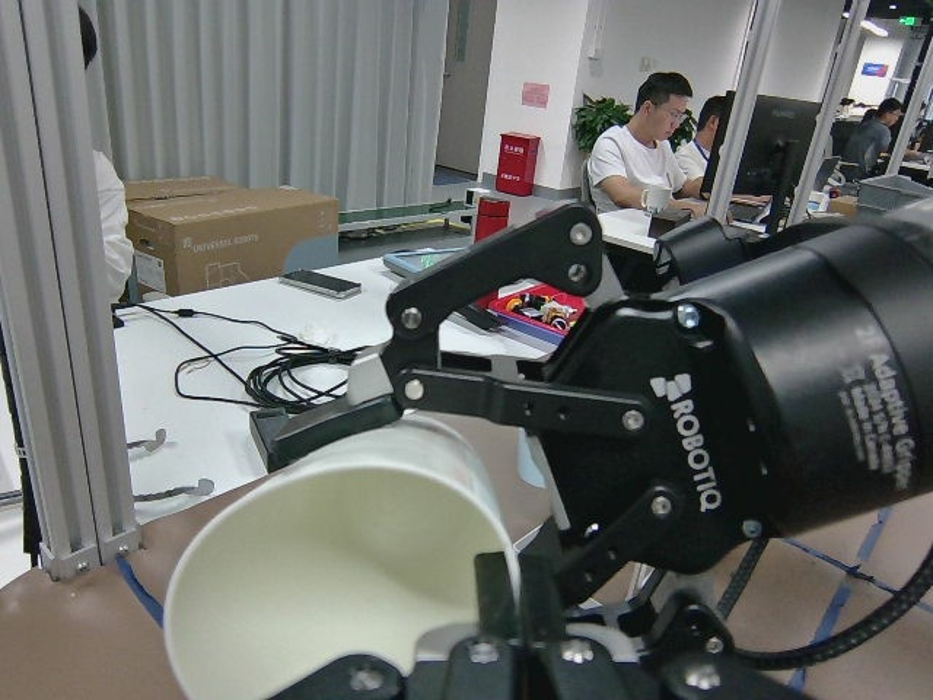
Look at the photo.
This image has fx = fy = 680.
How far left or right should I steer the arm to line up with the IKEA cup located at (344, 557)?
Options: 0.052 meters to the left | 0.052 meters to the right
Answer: 0.052 meters to the left
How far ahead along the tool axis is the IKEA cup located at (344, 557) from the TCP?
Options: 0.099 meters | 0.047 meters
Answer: 0.047 meters
